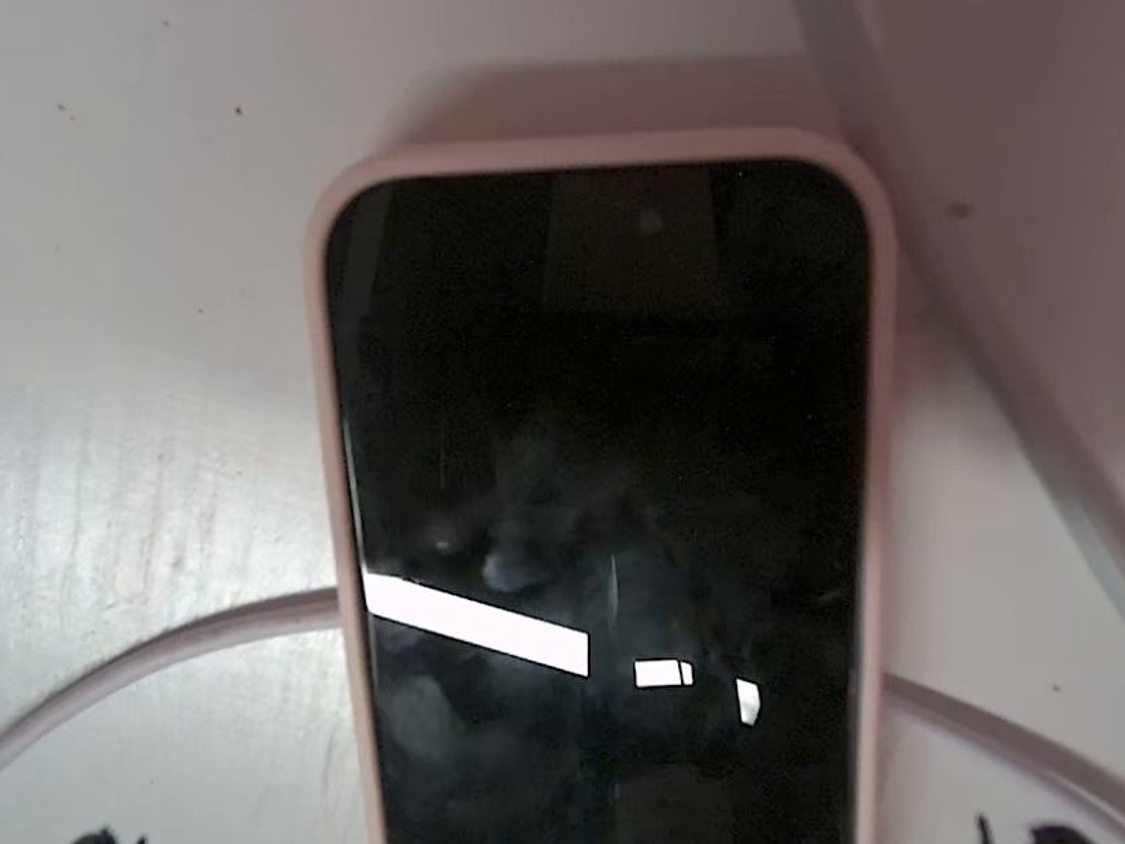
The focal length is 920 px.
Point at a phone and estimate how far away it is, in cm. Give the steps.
Location: (599, 318)
Edge pixels: (347, 635), (879, 635)
Size in the image = 879 - 347 = 532 px
Actual size ~ 7.5 cm
Distance from the camera = focal length * actual size / size in the image = 920 * 7.5 / 532 = 13.0 cm
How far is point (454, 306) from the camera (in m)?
0.121
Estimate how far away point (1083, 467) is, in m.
0.136
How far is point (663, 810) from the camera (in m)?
0.138
